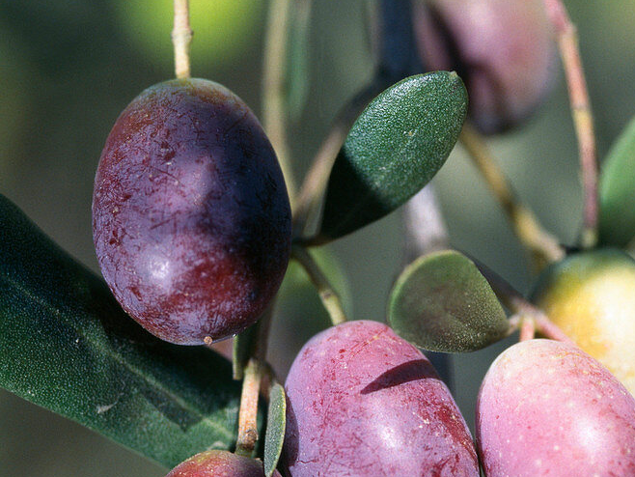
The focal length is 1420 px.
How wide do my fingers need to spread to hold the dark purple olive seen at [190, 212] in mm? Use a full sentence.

The dark purple olive seen at [190, 212] measures 20 mm across.

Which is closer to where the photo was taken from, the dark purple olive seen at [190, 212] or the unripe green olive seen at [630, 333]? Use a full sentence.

In this photo, of the dark purple olive seen at [190, 212] and the unripe green olive seen at [630, 333], the one closer to the camera is the dark purple olive.

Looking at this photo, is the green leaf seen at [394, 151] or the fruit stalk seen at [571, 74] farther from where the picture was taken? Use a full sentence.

Comparing the green leaf seen at [394, 151] with the fruit stalk seen at [571, 74], the object at greater depth is the fruit stalk.

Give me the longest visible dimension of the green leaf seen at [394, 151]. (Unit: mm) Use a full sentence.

Along its longest axis, the green leaf seen at [394, 151] measures 18 mm.

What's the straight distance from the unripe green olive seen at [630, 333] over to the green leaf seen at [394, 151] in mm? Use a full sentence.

The vector from the unripe green olive seen at [630, 333] to the green leaf seen at [394, 151] has a length of 30 mm.

